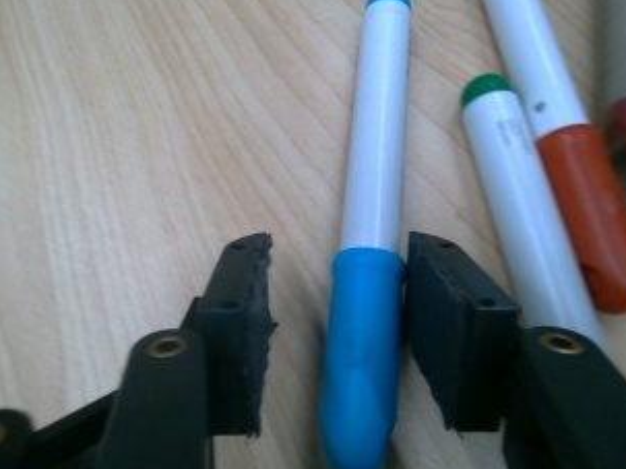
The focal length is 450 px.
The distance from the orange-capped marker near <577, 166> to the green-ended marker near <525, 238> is 25 millimeters.
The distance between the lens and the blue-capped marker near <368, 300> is 85 millimeters.
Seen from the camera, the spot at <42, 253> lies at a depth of 114 millimeters.
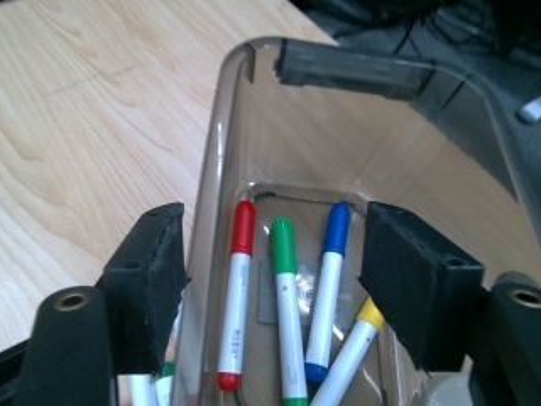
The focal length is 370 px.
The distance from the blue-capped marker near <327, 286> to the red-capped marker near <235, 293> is 65 millimeters.
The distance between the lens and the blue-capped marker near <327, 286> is 265 millimeters.
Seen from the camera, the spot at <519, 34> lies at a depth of 1485 millimeters.
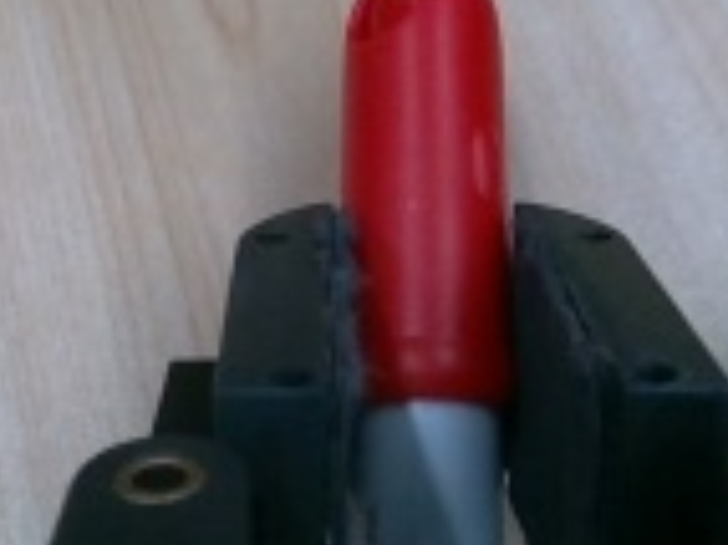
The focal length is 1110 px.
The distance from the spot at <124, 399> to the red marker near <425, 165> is 43 millimeters.
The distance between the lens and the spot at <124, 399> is 116 millimeters.
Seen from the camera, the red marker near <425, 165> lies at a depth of 94 millimeters.
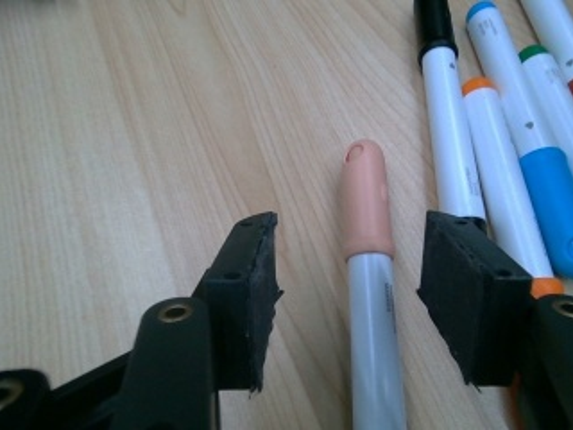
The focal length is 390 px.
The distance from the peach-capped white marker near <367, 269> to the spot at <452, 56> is 102 millimeters.
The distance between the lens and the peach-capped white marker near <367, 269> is 123 millimeters.
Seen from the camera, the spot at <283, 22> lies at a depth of 196 millimeters.
